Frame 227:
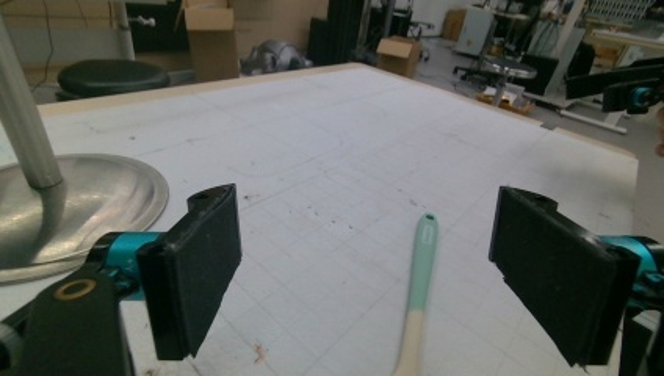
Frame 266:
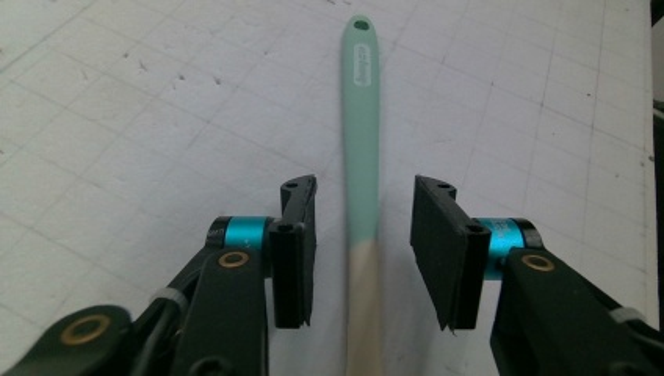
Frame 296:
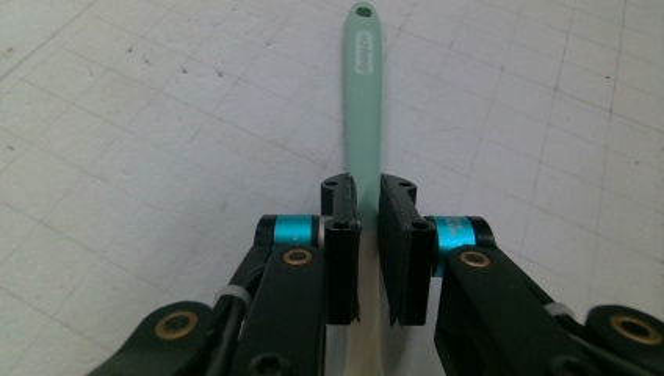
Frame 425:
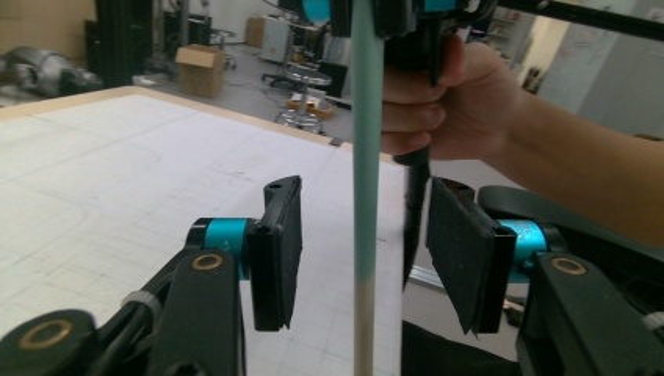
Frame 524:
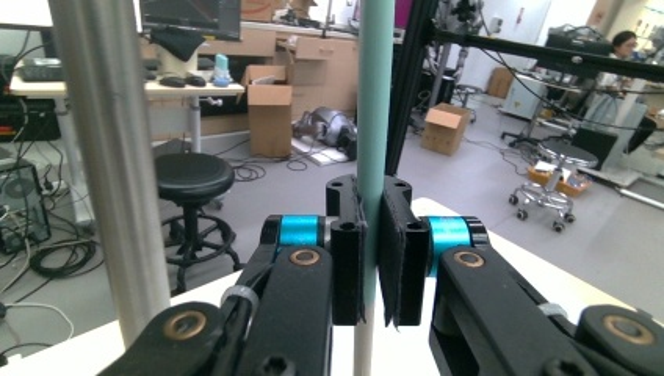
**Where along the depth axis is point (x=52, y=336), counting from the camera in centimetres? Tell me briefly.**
The camera is separated from point (x=52, y=336) by 104.8 cm.

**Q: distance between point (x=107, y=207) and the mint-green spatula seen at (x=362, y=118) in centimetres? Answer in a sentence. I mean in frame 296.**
The segment joining point (x=107, y=207) and the mint-green spatula seen at (x=362, y=118) has a length of 9.2 cm.

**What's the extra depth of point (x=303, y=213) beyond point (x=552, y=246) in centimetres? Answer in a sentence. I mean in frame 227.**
The depth of point (x=303, y=213) exceeds that of point (x=552, y=246) by 19.9 cm.

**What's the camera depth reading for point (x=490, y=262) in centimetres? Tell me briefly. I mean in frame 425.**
Point (x=490, y=262) sits 7.1 cm from the camera.

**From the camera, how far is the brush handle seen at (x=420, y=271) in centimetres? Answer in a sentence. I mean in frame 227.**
From where the picture was taken, the brush handle seen at (x=420, y=271) is about 23.0 cm away.

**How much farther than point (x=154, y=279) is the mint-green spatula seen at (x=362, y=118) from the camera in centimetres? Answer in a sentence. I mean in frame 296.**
Seen from the camera, the mint-green spatula seen at (x=362, y=118) lies further off than point (x=154, y=279) by about 2.5 cm.

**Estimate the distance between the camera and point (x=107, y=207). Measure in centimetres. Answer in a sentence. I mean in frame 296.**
The distance between the camera and point (x=107, y=207) comes out to 11.1 cm.

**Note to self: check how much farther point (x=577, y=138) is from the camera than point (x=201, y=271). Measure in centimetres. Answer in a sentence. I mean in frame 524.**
Taking point (x=201, y=271) as the reference, point (x=577, y=138) is farther away by 162.7 cm.

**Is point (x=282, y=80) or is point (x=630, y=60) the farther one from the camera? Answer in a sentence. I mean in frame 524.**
Of the two, point (x=282, y=80) and point (x=630, y=60), the farther is point (x=282, y=80).

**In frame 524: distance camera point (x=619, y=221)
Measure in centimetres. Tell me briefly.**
The z-distance from the camera to point (x=619, y=221) is 229.8 cm.

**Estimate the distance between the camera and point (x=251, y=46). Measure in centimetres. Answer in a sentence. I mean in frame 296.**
From where the picture was taken, point (x=251, y=46) is about 14.4 cm away.

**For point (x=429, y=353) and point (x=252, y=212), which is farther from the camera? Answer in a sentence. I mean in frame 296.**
Of point (x=429, y=353) and point (x=252, y=212), the more distant from the viewpoint is point (x=252, y=212).

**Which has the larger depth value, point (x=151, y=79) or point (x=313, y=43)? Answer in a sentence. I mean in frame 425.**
Between point (x=151, y=79) and point (x=313, y=43), the one lying at greater depth is point (x=313, y=43).

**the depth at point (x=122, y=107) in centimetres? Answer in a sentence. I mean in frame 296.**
From the look of it, point (x=122, y=107) is 12.7 cm from the camera.

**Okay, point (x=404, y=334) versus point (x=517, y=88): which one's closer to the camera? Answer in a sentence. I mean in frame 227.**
Looking at point (x=404, y=334) and point (x=517, y=88), what sits nearer the lens is point (x=404, y=334).

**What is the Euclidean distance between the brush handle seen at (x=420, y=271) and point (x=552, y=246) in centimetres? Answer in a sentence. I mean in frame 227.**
As the crow flies, the brush handle seen at (x=420, y=271) to point (x=552, y=246) is 16.1 cm.

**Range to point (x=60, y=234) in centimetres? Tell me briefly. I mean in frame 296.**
The picture puts point (x=60, y=234) at a depth of 10.6 cm.

